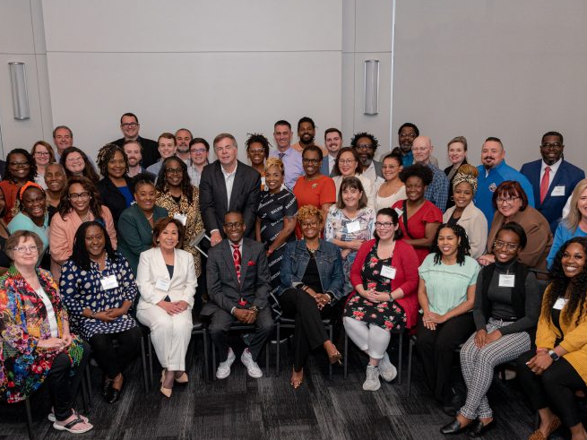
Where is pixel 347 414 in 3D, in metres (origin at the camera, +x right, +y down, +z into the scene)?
(0.36, 1.29, 3.63)

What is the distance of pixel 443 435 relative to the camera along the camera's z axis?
11.1 feet

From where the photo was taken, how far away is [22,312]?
10.9ft

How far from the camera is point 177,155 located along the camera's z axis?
6.12 metres

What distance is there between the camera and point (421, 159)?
5435mm

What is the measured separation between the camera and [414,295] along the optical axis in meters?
4.04

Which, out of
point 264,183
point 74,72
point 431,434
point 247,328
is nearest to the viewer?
point 431,434

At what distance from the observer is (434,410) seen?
12.0 feet

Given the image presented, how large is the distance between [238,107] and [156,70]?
3.63 ft

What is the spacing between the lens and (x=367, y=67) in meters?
7.33

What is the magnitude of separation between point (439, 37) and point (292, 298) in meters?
4.63

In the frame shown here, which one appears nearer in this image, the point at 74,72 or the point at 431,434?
the point at 431,434

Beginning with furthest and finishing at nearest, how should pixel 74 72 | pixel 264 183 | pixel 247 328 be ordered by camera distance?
pixel 74 72 → pixel 264 183 → pixel 247 328

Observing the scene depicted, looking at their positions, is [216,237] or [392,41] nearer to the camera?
[216,237]

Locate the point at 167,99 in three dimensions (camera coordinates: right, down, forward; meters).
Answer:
(-1.60, -1.52, 7.09)

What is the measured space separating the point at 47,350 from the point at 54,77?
451 cm

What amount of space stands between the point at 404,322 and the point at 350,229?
2.97ft

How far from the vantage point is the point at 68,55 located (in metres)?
6.80

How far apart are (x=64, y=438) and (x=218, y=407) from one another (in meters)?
0.97

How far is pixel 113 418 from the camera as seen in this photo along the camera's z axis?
11.8 feet

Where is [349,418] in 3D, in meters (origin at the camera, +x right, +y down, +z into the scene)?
(0.36, 1.30, 3.58)

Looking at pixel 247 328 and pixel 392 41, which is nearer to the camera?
pixel 247 328

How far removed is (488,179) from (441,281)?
1.53 meters
